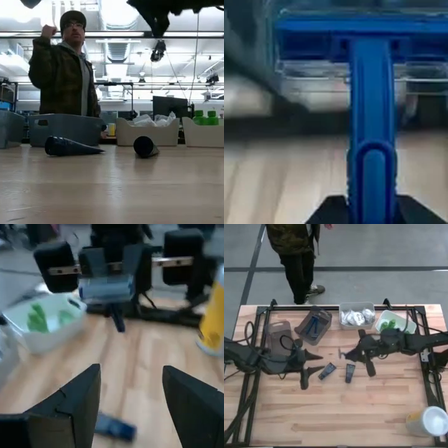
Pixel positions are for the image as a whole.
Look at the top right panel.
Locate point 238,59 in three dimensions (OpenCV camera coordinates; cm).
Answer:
(-11.7, -6.3, 58.5)

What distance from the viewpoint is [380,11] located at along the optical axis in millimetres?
105

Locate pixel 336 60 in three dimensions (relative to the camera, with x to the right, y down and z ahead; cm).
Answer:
(0.0, -1.1, 10.8)

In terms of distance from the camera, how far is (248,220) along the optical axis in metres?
0.522

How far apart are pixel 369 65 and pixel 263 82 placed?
0.503 m

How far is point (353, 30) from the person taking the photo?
4.07 inches

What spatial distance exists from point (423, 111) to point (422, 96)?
0.75 inches

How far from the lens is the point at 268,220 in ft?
1.698

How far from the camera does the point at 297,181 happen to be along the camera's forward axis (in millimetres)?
572

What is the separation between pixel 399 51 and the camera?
10.8 cm

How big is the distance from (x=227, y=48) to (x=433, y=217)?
52.1cm

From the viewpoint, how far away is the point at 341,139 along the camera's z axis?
24.72 inches

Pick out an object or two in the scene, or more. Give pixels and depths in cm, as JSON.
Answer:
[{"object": "blue razor", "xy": [366, 99], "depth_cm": 9.9}]

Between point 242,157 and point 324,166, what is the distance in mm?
118

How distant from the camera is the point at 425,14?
107mm
